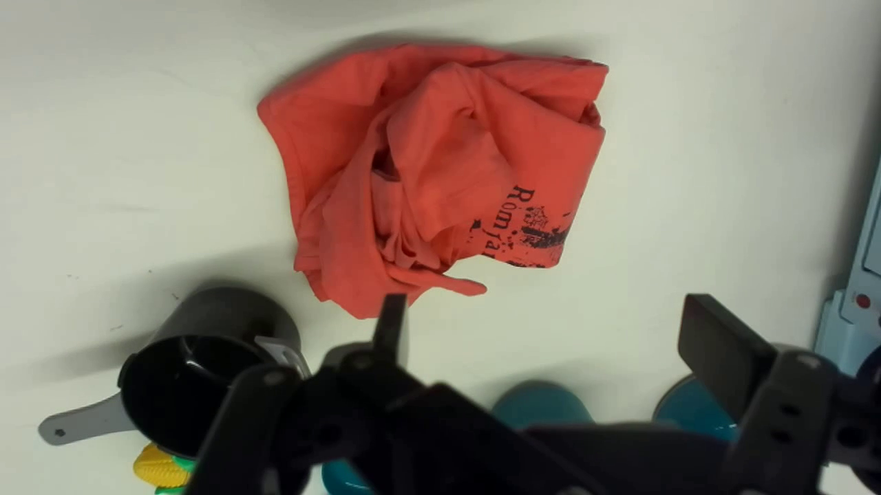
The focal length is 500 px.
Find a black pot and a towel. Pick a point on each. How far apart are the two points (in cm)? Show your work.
Black pot: at (234, 312), depth ≈ 37.4 cm
Towel: at (448, 137), depth ≈ 32.9 cm
Gap across the image ≈ 19.8 cm
Depth gap = 37.4 − 32.9 = 4.5 cm
Straight-line distance = √(gap across the image² + depth gap²) = √(19.8² + 4.5²) = 20.3 cm
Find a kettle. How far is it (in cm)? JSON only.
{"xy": [692, 408], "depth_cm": 51.2}
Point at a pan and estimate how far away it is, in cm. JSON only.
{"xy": [188, 385], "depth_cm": 41.5}
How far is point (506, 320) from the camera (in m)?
0.47
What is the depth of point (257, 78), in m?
0.35
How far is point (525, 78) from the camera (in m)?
0.34
